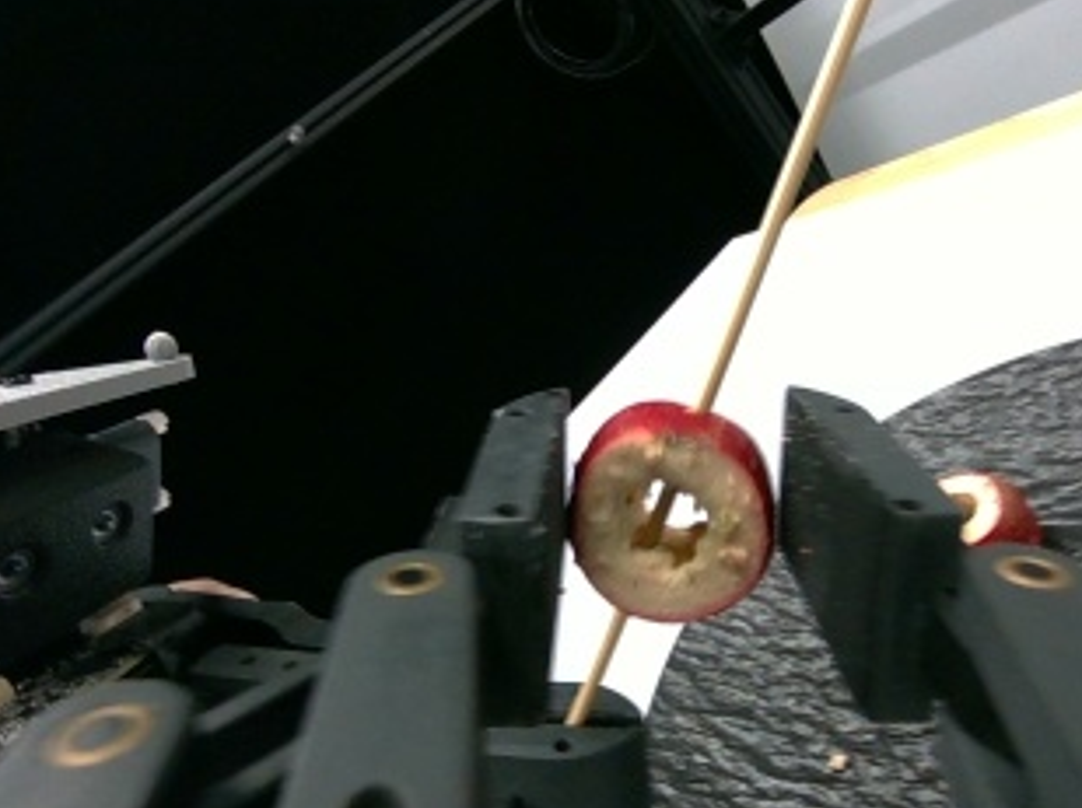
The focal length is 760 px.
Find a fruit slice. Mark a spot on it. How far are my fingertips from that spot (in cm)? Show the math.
Where the fingertips would meet: pixel (671, 449), depth ≈ 11.2 cm
Fruit slice: pixel (670, 571), depth ≈ 8.3 cm
Ahead = object depth - fingertip depth = 8.3 - 11.2 = -2.9 cm
Right of the fingertips ≈ -0.2 cm
Down from the fingertips ≈ 1.2 cm
Straight-line distance = √(ahead² + right² + down²) = √((-2.9)² + (-0.2)² + 1.2²) = 3.1 cm
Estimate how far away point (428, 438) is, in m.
1.37
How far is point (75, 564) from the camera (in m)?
0.15
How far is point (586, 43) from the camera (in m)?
1.50
